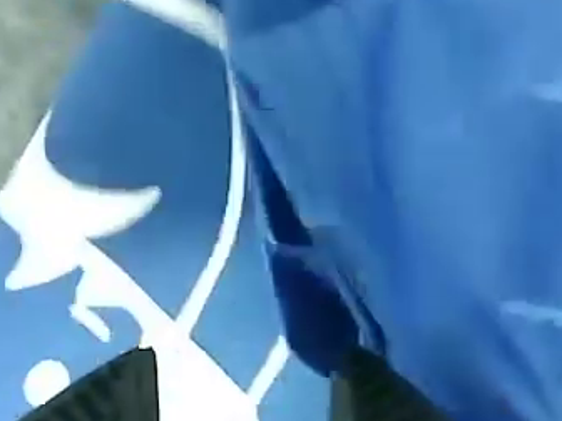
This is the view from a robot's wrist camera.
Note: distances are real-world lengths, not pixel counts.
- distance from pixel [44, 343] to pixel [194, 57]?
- approx. 0.069 metres
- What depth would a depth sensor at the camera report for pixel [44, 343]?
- approx. 0.160 metres
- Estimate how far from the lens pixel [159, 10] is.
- approx. 0.147 metres
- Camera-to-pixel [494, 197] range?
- approx. 0.143 metres
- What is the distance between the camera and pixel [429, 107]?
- approx. 0.138 metres
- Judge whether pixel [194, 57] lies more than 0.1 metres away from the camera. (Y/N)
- Y
